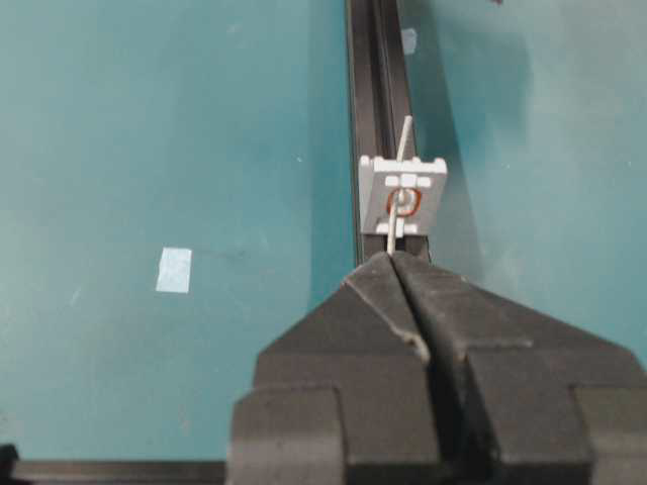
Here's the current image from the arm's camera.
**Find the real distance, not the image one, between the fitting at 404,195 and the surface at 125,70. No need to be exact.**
about 166 millimeters

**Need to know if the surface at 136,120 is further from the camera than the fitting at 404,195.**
yes

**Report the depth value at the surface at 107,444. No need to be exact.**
about 188 millimeters

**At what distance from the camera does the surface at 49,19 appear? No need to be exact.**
about 304 millimeters

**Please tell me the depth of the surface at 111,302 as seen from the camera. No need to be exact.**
about 215 millimeters

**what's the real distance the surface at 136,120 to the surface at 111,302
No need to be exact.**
about 87 millimeters

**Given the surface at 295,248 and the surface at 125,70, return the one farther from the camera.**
the surface at 125,70

